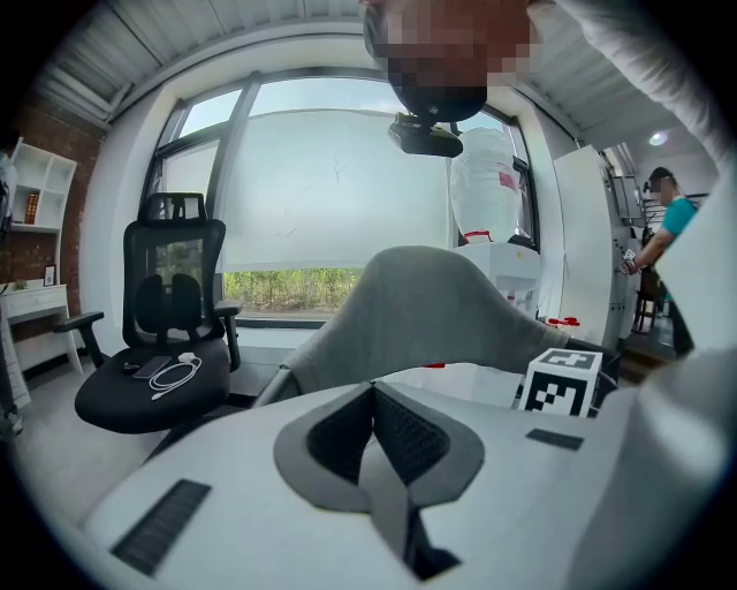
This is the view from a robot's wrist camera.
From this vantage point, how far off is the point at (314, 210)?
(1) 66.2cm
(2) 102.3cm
2
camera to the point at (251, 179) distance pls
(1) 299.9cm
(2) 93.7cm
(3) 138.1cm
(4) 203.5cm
2
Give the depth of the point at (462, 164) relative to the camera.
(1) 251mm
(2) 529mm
2
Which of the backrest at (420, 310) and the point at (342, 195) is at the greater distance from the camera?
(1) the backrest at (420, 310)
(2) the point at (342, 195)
2
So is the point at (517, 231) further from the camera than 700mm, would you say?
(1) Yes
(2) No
1
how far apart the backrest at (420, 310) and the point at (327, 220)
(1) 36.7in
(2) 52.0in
1
